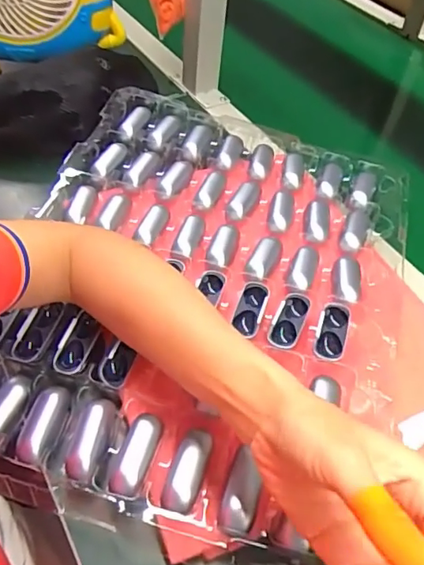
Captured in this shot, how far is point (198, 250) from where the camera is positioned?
481 millimetres

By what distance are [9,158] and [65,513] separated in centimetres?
40.5

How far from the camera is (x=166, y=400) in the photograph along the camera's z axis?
0.388 meters

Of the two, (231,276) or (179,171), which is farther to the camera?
(179,171)

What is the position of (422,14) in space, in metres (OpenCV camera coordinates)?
(0.348, -0.445, 0.861)

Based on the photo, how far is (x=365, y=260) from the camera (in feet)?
1.642

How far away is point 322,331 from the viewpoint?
17.08 inches

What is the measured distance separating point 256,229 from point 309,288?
86 mm

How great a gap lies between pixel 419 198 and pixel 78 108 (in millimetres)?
417

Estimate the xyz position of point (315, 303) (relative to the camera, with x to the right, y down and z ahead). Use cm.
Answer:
(8.7, 1.7, 45.0)

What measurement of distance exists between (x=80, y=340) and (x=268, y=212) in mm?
222

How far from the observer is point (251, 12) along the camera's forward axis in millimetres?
962

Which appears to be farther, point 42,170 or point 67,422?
point 42,170

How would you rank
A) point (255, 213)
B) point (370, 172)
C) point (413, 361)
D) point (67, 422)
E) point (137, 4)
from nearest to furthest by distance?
point (67, 422) → point (413, 361) → point (255, 213) → point (370, 172) → point (137, 4)

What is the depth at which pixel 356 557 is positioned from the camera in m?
0.261

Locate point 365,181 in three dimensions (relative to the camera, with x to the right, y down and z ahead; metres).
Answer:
(0.166, -0.110, 0.571)

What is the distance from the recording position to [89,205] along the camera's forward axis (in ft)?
1.726

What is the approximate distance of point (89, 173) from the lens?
0.534 meters

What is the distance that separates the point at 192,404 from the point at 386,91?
681 mm

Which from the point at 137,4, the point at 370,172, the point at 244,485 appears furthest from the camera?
the point at 137,4

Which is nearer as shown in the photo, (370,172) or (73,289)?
(73,289)

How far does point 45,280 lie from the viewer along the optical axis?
374 mm

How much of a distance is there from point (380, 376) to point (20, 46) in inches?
23.75
